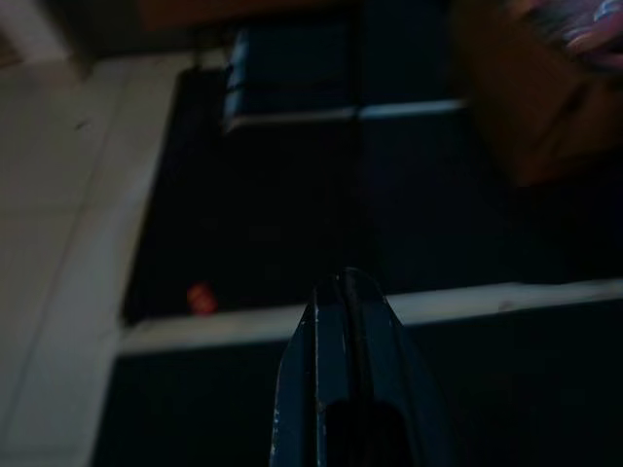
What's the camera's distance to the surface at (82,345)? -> 82.2 cm
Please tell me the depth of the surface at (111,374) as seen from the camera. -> 77.7 cm
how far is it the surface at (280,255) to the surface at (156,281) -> 28.0 cm
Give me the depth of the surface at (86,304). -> 86.9 cm
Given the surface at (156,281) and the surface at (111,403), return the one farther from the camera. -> the surface at (156,281)
